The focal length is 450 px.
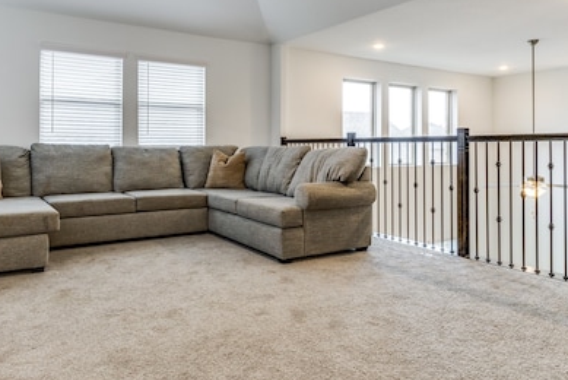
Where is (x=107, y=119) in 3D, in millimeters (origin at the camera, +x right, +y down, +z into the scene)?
(-2102, -853, 5262)

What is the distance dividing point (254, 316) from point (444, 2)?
358 cm

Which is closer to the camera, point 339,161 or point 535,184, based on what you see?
point 339,161

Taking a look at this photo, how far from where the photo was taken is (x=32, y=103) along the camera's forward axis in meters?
4.80

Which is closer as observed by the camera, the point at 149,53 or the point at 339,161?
the point at 339,161

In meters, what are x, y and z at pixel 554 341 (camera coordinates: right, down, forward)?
(1.28, 0.71, 2.19)

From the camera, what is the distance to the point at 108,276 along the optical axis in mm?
3254

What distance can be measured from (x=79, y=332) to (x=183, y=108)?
3887mm

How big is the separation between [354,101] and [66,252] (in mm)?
4849

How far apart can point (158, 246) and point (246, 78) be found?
2930 mm

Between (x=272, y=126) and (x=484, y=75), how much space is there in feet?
15.5

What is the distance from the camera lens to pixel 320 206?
370 centimetres

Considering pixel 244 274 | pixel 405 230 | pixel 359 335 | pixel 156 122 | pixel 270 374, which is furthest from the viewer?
pixel 405 230

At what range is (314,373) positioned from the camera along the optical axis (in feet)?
6.17

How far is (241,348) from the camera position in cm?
211

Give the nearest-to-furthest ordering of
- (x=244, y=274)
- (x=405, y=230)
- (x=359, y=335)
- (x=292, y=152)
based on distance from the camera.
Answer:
(x=359, y=335), (x=244, y=274), (x=292, y=152), (x=405, y=230)

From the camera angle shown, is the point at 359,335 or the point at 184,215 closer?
the point at 359,335

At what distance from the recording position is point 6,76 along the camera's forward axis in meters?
4.63

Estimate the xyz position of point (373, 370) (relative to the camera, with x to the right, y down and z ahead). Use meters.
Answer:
(0.36, 0.73, 1.90)

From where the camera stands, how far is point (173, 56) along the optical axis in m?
5.59

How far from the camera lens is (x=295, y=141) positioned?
6069 millimetres

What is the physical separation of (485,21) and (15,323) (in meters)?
5.18

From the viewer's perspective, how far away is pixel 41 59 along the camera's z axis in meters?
4.81
